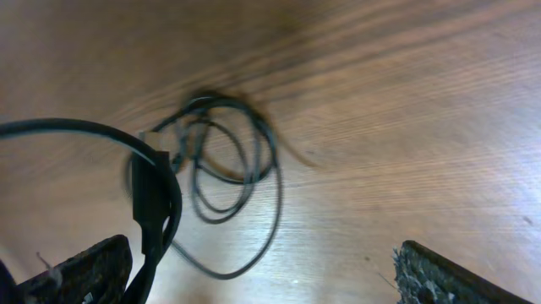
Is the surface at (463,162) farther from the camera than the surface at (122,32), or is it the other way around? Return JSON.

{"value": "surface at (122,32)"}

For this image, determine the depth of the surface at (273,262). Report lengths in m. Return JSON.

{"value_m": 0.269}

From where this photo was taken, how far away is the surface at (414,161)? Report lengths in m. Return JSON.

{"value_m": 0.167}

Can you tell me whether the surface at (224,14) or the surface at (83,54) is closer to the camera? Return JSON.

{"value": "surface at (224,14)"}

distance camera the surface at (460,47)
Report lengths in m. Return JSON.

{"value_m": 0.134}

